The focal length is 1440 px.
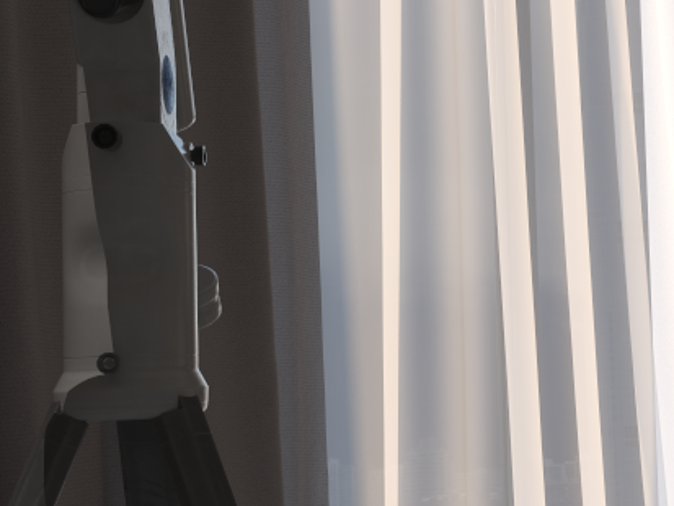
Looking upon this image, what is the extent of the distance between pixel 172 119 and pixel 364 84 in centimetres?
112

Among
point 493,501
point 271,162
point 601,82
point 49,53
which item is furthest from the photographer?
point 601,82

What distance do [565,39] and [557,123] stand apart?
0.15 metres

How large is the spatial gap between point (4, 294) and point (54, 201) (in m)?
0.14

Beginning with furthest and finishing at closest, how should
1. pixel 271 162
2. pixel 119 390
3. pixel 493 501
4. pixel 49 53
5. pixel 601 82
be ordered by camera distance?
1. pixel 601 82
2. pixel 493 501
3. pixel 271 162
4. pixel 49 53
5. pixel 119 390

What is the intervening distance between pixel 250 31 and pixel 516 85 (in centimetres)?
67

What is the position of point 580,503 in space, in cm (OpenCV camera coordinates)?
(42, 43, 244)

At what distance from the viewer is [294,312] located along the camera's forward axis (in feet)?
6.22

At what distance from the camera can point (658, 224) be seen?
274 centimetres

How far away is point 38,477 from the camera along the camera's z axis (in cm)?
99

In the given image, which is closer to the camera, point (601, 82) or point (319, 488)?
point (319, 488)

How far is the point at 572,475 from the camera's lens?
8.02ft

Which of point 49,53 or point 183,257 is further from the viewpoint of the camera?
point 49,53

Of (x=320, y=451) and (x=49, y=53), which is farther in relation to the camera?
(x=320, y=451)

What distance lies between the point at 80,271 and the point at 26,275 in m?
0.58

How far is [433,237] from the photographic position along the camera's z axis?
7.41ft

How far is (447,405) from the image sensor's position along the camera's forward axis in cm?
224

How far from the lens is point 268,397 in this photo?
176 centimetres

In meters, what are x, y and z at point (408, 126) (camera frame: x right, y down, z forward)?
(0.11, -0.20, 2.29)

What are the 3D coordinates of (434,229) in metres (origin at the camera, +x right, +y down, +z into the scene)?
(0.15, -0.04, 2.26)

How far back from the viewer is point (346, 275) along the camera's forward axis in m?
2.11

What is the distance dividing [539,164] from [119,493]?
104 cm

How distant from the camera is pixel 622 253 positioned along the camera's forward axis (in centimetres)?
260
